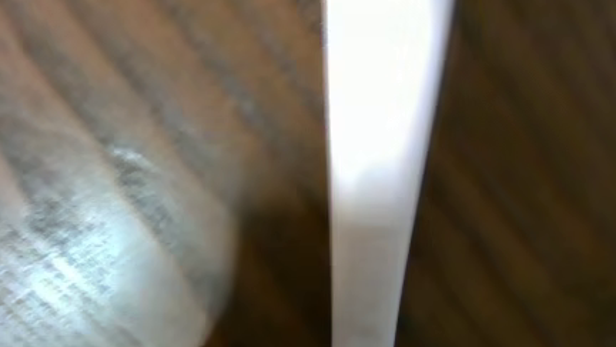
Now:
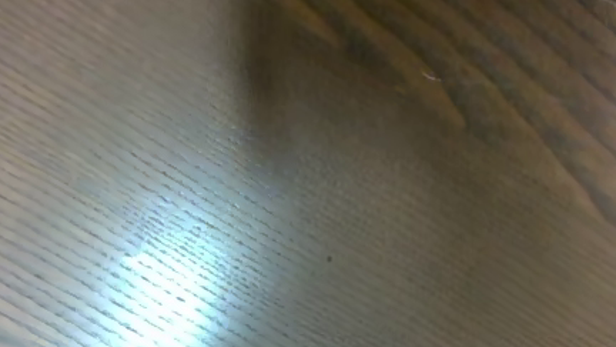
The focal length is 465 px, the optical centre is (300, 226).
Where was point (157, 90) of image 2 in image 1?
out of view
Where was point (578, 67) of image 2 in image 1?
[294, 173]
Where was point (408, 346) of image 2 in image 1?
out of view
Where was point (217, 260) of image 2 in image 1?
out of view
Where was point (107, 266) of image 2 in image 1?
out of view
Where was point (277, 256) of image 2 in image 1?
out of view
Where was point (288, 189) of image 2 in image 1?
out of view
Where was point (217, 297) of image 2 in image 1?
out of view
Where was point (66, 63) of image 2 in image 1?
out of view
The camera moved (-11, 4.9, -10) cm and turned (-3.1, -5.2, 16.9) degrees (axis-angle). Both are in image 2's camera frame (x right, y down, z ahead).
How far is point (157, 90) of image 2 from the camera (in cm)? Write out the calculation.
Same point in image 1: out of view, so can't triangulate
Depth ≈ 18.5 cm
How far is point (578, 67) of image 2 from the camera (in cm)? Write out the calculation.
Same point in image 1: (294, 173)
Lens distortion: small
With the camera's turn undone = (294, 173) rotated by (3.1, 5.2, -16.9) degrees = (317, 145)
Disparity in x = 317 - 578 = -261 px
Pixels from centre = 317 - 300 = 17 px
Depth = (focal length * move right - pixels from centre * move ahead) / disparity = (465 * (-11) - 17 * (-10)) / (-261) = (-5115 - (-170)) / (-261) = -4945 / (-261) = 18.9 cm
